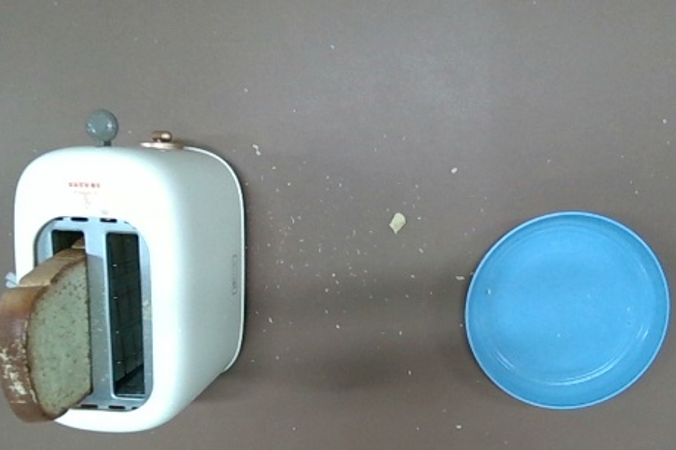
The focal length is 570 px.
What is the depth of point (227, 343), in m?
0.543
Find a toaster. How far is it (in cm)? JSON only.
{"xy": [153, 208], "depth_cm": 41.4}
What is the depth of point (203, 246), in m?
0.465
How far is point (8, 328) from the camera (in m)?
0.355
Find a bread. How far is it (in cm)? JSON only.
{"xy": [43, 316], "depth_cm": 37.4}
